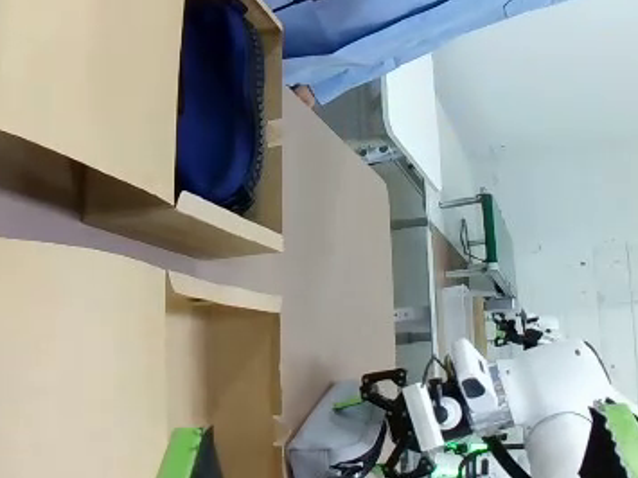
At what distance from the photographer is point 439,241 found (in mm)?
2166

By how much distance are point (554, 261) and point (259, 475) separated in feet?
11.690

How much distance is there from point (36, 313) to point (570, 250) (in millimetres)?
3850

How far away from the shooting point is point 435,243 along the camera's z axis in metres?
2.142

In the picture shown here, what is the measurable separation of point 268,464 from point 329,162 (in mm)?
532

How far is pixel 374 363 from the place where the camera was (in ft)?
3.605

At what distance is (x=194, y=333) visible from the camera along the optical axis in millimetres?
597

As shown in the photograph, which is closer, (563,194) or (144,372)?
(144,372)

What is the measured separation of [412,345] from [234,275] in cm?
149.5

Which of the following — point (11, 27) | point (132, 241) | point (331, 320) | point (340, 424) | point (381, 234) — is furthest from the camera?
point (381, 234)

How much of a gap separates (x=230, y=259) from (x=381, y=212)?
578 millimetres

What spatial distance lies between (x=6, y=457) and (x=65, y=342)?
7.4 centimetres

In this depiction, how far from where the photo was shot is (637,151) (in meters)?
3.713

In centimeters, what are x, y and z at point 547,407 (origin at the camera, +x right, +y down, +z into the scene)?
(27.6, 20.4, 74.0)

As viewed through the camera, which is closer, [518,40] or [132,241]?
[132,241]

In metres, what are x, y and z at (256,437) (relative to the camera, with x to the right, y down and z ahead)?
(-0.060, 0.183, 0.583)

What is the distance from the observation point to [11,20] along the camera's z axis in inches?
11.41

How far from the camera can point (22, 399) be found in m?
0.298

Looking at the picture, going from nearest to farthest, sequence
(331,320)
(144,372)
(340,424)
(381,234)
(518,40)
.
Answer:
(144,372) < (340,424) < (331,320) < (381,234) < (518,40)

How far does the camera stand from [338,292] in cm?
97.9

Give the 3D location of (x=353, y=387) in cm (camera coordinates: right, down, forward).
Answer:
(4.8, 21.3, 92.0)

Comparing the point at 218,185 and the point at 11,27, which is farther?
the point at 218,185

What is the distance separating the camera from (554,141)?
391.6 cm
